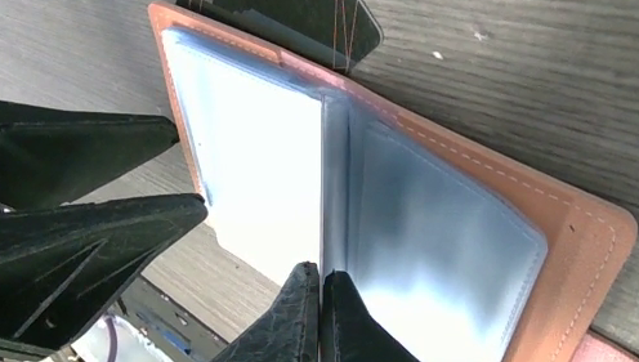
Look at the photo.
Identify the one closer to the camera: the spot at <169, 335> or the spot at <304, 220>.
The spot at <304, 220>
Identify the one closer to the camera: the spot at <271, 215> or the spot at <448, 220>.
The spot at <448, 220>
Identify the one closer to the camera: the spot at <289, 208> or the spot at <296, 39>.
The spot at <296, 39>
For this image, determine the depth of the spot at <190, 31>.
18.5 cm
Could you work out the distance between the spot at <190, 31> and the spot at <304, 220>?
7.2 cm
